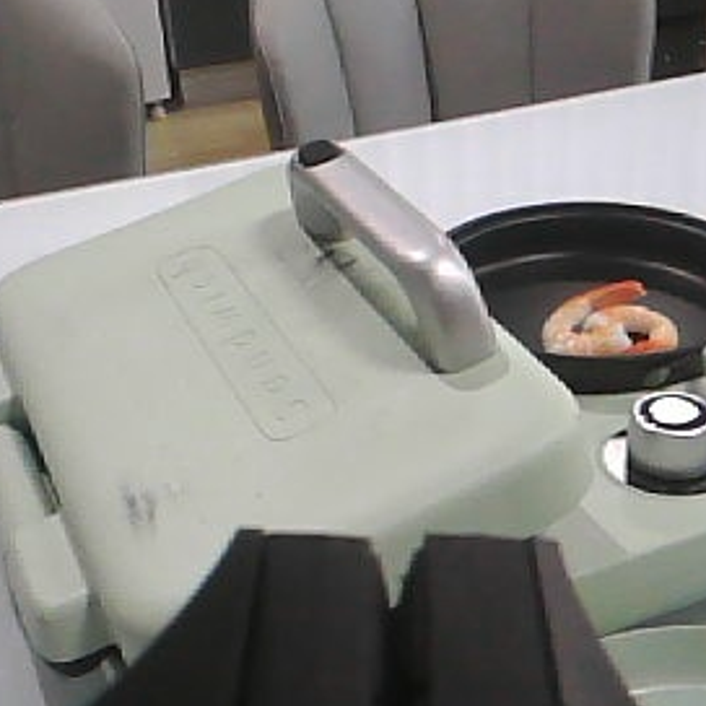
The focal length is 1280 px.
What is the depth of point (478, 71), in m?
1.497
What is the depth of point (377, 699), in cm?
9.1
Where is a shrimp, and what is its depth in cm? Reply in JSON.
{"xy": [595, 323], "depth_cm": 57.2}
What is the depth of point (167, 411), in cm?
44.8
